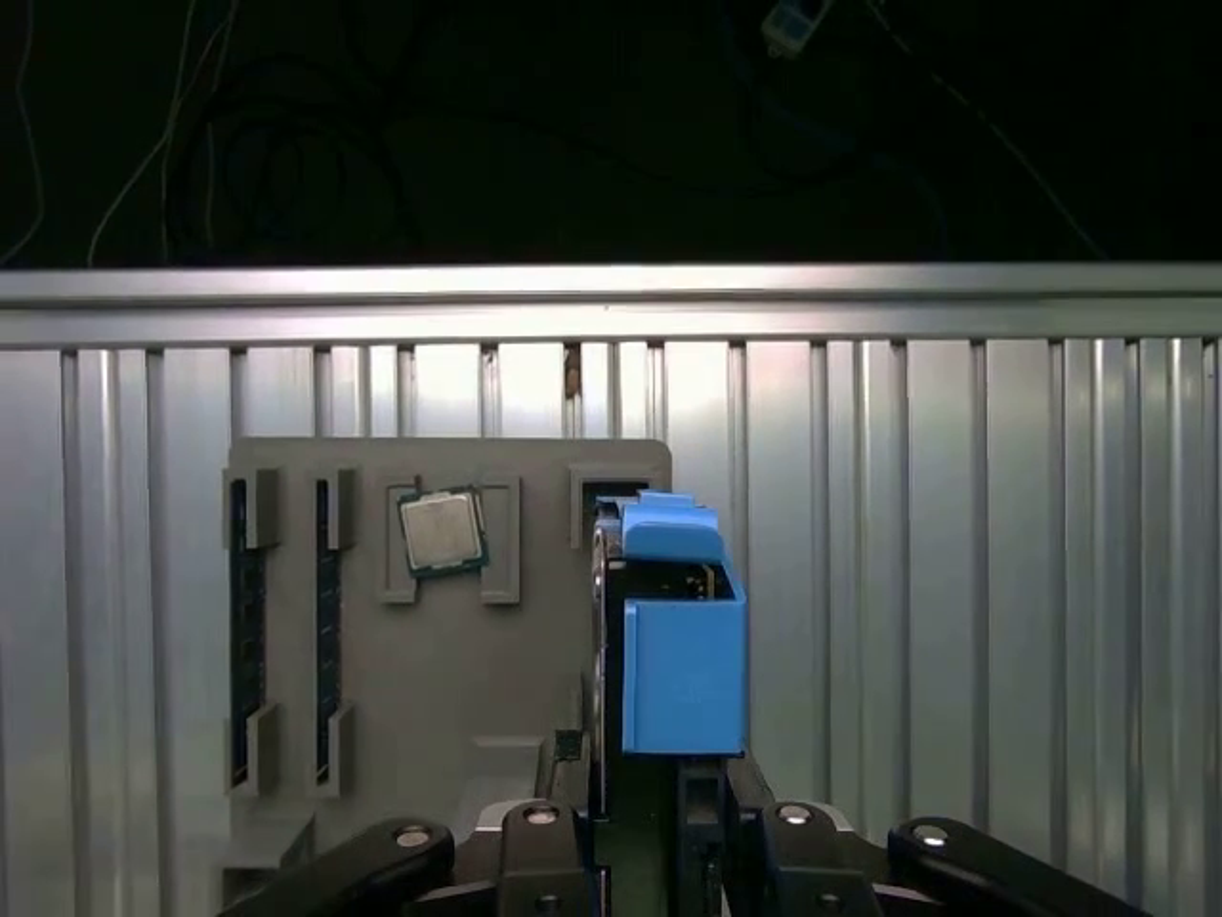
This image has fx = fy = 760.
The width of the small square chip at pixel (443, 520) is 3.5 centimetres.
In the real scene, the grey holder block at pixel (260, 782) and the small square chip at pixel (443, 520) are separated by 14.1 centimetres, point to point.
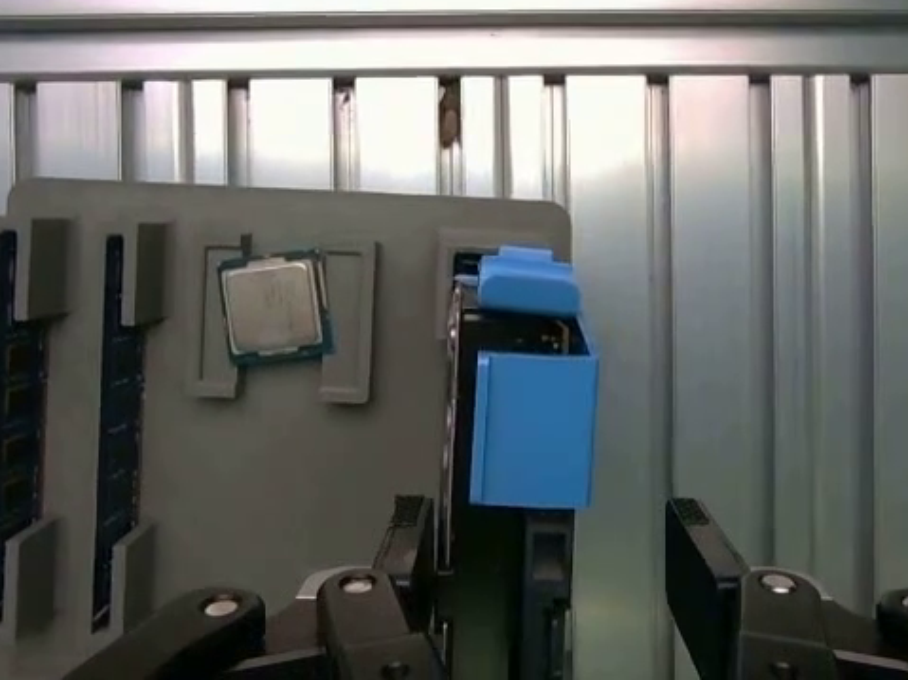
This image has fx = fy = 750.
The width of the processor chip at pixel (273, 292) is 3.6 centimetres.
